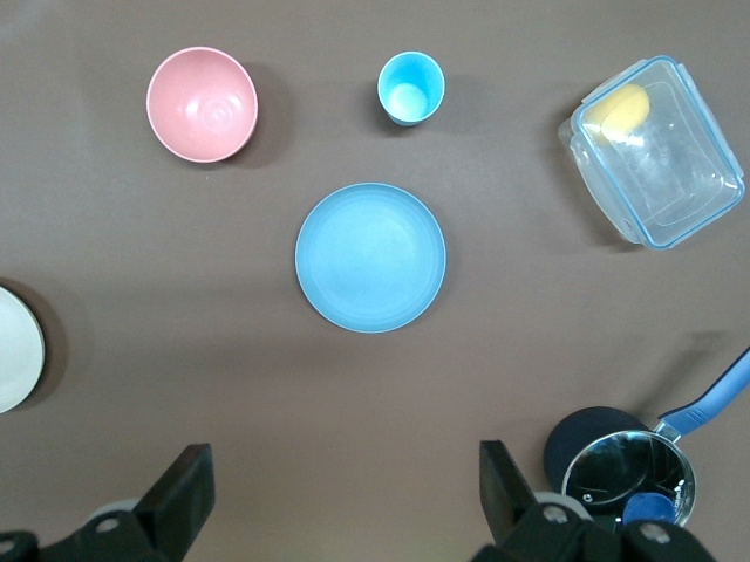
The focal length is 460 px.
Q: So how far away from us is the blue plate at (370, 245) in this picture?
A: 619 mm
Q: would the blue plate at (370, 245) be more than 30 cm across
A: No
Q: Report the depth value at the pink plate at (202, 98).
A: 584 mm
